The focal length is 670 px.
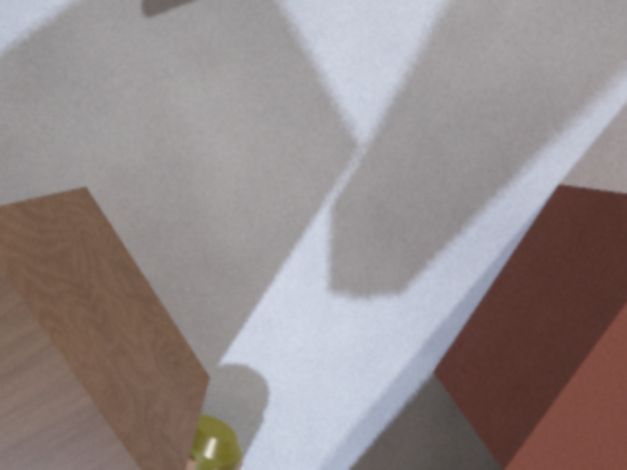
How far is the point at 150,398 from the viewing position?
0.105 m

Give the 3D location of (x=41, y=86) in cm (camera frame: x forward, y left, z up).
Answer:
(13.5, 5.6, 3.0)

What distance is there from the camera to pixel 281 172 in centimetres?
14.1

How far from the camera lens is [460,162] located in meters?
0.143

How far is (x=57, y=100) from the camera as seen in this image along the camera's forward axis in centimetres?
13.6

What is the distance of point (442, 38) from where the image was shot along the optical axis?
139 mm

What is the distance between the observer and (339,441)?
0.149 metres

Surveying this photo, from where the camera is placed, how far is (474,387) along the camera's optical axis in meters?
0.127

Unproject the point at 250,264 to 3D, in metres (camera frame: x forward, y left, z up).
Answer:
(0.143, 0.014, -0.006)

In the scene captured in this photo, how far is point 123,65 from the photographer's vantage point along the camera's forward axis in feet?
0.446

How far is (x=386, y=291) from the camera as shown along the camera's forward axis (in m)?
0.145
